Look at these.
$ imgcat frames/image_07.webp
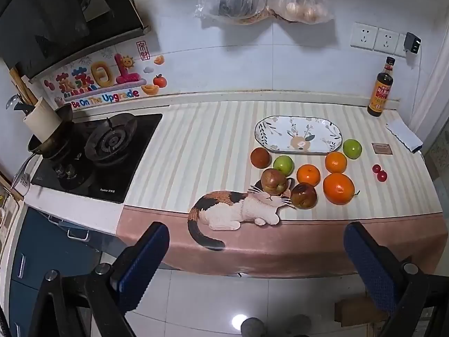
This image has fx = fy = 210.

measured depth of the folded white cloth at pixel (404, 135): 63 cm
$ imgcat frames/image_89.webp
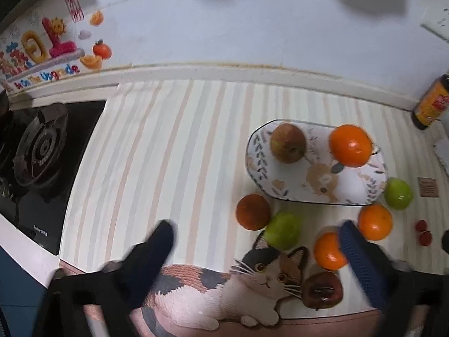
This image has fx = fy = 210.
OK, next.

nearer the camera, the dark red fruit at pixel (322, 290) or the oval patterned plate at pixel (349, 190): The dark red fruit
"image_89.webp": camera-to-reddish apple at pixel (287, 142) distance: 33 cm
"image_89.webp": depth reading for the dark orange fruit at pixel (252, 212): 30 cm
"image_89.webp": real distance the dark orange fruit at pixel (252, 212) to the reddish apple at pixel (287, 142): 12 cm
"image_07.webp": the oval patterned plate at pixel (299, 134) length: 28 cm
